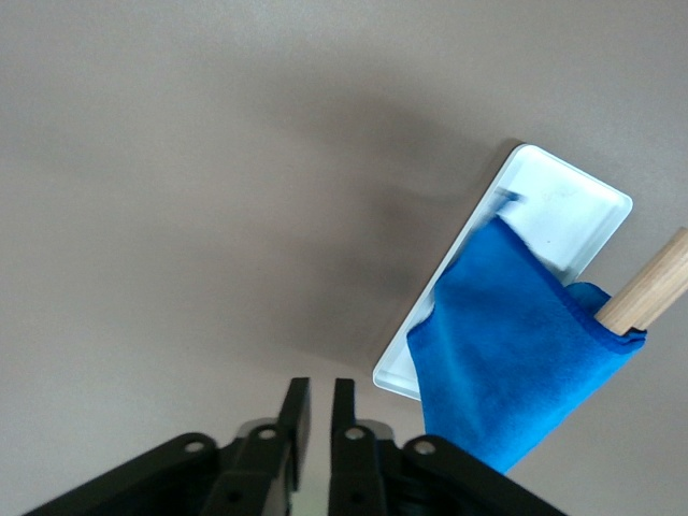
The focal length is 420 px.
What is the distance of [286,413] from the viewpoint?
13.5 centimetres

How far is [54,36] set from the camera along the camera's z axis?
0.846ft

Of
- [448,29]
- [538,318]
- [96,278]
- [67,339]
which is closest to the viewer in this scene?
[538,318]

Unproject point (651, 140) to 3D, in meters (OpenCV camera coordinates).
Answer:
(0.222, -0.089, 0.301)

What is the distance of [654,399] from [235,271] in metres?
0.430

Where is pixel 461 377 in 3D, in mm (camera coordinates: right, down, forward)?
(76, 77, 277)

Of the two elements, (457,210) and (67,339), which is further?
(67,339)

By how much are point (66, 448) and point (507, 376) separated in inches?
17.09

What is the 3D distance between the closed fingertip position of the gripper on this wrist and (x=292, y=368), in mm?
226

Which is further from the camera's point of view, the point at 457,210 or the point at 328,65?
the point at 457,210

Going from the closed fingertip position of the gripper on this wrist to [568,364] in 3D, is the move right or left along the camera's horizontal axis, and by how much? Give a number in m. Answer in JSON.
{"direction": "right", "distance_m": 0.129}

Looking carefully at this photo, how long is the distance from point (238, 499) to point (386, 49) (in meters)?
0.266

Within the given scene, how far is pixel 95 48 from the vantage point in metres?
0.262

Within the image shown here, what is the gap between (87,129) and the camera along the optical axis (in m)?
0.283

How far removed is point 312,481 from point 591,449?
0.307 metres

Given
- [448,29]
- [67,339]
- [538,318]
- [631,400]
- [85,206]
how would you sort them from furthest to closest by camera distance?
[631,400], [67,339], [85,206], [448,29], [538,318]

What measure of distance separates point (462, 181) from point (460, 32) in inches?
3.88

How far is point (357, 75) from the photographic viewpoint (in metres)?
0.275

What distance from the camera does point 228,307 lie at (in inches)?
13.86

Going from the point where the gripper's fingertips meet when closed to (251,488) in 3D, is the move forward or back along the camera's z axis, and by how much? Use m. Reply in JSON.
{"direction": "back", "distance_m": 0.076}

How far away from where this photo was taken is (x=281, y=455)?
0.110 m

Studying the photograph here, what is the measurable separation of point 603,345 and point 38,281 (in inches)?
15.75

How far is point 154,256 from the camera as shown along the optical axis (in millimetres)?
328

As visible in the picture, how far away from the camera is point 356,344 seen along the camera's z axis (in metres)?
0.374

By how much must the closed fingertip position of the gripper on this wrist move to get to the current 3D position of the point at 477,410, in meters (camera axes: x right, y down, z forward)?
(0.092, 0.030, 0.094)

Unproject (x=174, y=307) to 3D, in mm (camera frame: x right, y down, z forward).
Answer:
(-145, 38, 350)

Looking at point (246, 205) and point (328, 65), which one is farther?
point (246, 205)
